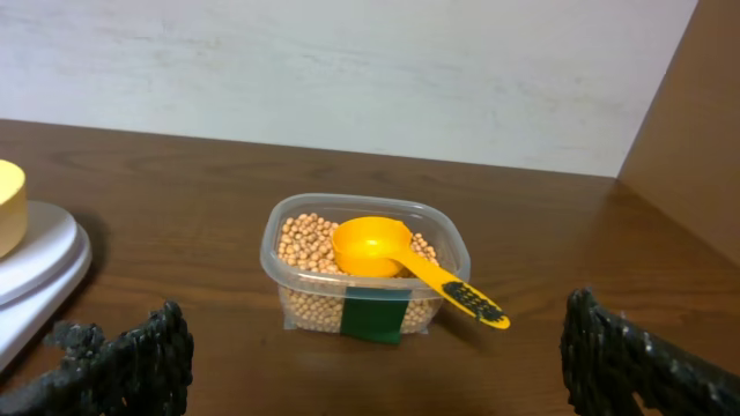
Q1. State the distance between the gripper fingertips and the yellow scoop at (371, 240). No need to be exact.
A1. About 0.22 meters

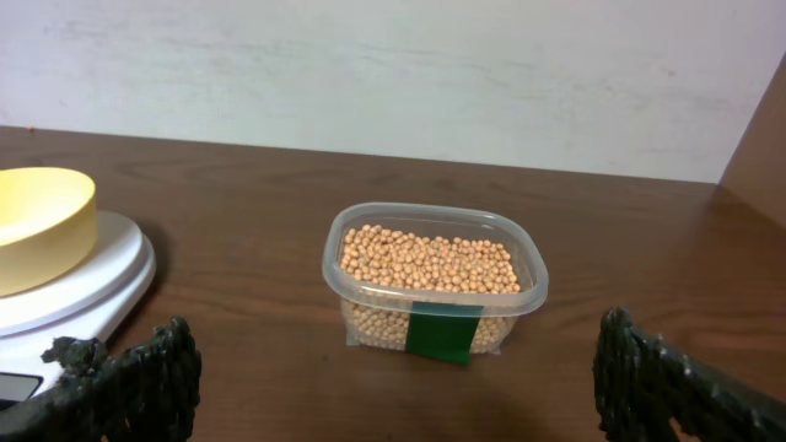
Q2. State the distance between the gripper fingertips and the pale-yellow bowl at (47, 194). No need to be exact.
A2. About 0.36 meters

